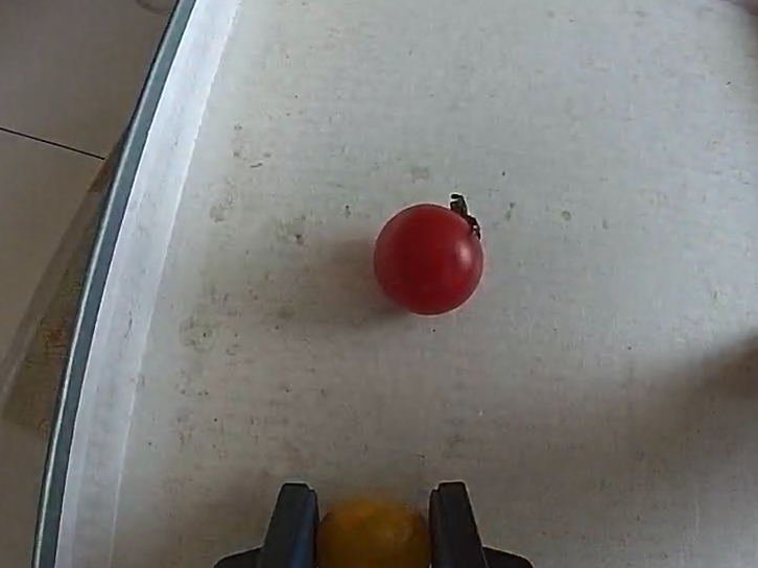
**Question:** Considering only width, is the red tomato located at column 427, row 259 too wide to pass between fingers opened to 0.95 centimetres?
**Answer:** Yes

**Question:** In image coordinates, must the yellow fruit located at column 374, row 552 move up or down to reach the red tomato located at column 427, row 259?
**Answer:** up

